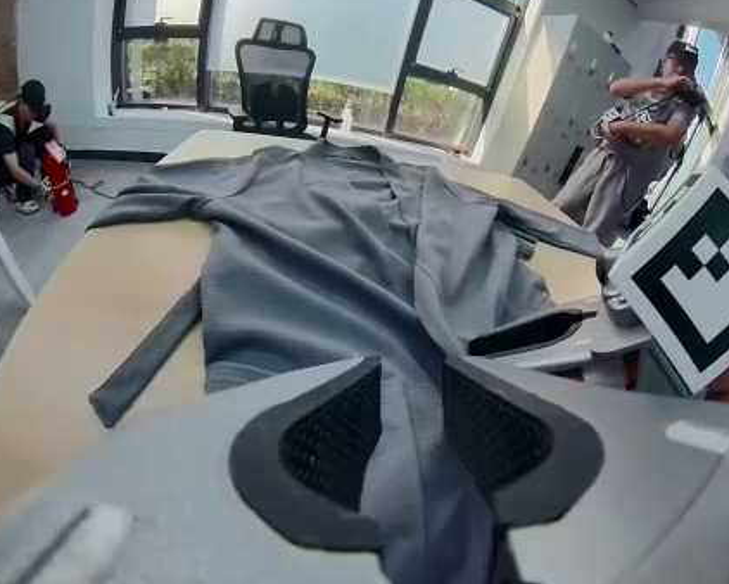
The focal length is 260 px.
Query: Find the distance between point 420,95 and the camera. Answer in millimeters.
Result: approximately 1815 mm
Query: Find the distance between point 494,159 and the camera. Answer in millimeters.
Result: approximately 1845 mm
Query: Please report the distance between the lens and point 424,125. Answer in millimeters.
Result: approximately 2038 mm
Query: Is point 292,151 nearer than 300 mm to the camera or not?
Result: no
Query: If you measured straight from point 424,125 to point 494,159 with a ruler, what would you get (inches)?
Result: approximately 29.6 in
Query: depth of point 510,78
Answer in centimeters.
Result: approximately 149.2 cm
